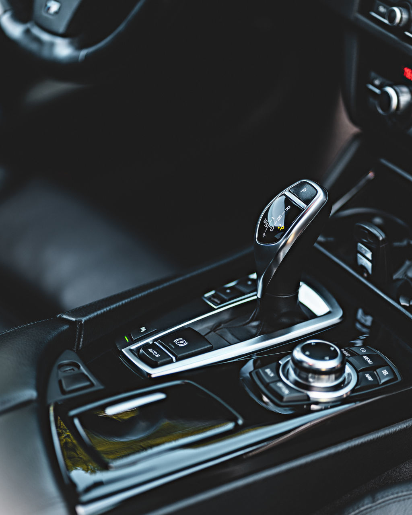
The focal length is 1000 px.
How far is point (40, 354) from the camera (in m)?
0.817
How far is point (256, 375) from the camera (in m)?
0.816
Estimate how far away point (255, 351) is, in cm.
85.8
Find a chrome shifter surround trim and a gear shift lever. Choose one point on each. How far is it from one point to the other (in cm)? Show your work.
Chrome shifter surround trim: at (245, 344), depth ≈ 86.3 cm
Gear shift lever: at (286, 248), depth ≈ 86.0 cm
Difference in the image plane ≈ 9.0 cm
Depth difference = 86.3 − 86.0 = 0.3 cm
Total distance = √(difference in the image plane² + depth difference²) = √(9.0² + 0.3²) = 9.0 cm
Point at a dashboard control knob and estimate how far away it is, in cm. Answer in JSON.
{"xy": [316, 365], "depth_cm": 79.3}
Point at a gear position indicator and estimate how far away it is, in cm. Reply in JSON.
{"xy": [277, 219], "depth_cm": 86.8}
